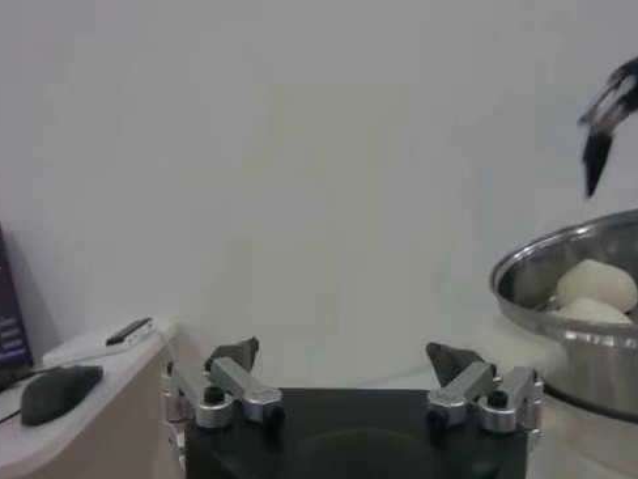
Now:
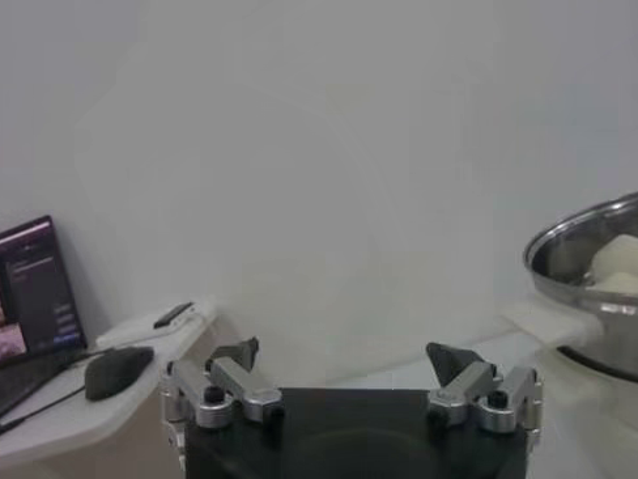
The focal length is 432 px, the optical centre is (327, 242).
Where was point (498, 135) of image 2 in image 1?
[467, 156]
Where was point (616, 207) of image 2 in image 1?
[581, 231]
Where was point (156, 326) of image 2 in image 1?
[108, 343]
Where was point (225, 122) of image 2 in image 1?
[191, 132]
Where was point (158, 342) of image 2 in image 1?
[109, 360]
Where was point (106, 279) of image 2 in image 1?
[58, 292]
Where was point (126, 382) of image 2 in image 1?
[67, 406]
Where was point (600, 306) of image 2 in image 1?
[565, 334]
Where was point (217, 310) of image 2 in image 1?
[177, 327]
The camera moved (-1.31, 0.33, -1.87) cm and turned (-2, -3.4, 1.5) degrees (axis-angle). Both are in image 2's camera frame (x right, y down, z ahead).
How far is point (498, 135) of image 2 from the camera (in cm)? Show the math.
Same point in image 1: (467, 156)
Lens distortion: small
With the camera's turn undone = (467, 156) rotated by (2, 3.4, -1.5) degrees = (495, 134)
Shift in x = 495 − 498 = -3 px, too small to triangulate
Depth by eye ≈ 66.8 cm
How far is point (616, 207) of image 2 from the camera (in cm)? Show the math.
Same point in image 1: (581, 231)
Lens distortion: small
With the camera's turn undone = (581, 231) rotated by (2, 3.4, -1.5) degrees = (617, 208)
Shift in x = 617 − 616 = 1 px, too small to triangulate
Depth by eye ≈ 48.8 cm
